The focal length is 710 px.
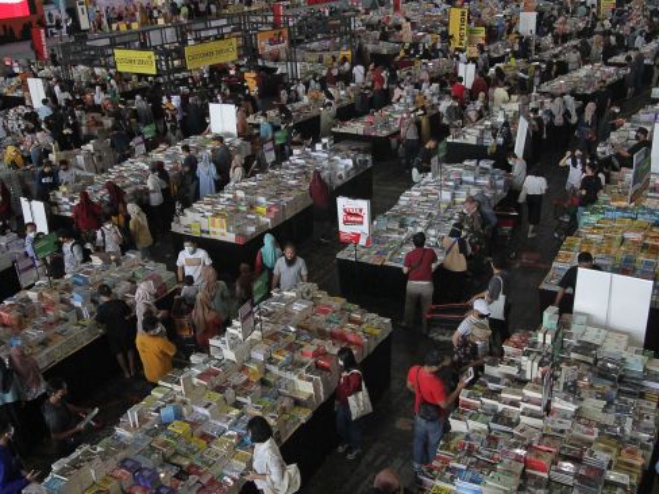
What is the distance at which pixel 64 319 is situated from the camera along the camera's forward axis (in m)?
9.69

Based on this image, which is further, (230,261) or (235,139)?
(235,139)

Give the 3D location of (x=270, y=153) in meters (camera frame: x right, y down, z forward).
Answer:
(-1.28, -2.04, 15.32)

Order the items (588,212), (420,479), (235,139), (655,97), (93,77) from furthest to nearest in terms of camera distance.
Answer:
(93,77) > (655,97) > (235,139) > (588,212) > (420,479)

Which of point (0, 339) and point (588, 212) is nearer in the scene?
point (0, 339)

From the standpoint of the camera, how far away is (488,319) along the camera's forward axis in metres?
9.01

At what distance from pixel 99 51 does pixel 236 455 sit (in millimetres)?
22484

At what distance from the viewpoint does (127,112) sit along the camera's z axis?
20476 millimetres

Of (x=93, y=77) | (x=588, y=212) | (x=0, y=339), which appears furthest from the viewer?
(x=93, y=77)

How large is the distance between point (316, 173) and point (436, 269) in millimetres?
3755

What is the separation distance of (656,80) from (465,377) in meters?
19.7

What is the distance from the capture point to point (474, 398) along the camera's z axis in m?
7.37

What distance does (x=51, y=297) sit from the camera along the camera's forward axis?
998cm

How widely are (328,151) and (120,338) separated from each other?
7.28m

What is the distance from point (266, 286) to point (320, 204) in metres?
4.30

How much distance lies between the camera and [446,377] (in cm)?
775

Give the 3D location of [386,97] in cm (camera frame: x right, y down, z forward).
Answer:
(173, -452, 2147)

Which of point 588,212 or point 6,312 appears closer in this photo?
point 6,312

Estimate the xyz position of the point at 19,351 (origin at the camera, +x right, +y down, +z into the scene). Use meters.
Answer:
(-3.72, 1.26, 8.33)

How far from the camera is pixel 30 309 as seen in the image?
979cm

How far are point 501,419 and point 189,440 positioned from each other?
3.13 meters

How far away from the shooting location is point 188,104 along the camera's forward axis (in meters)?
20.4

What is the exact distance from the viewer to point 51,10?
1626 inches
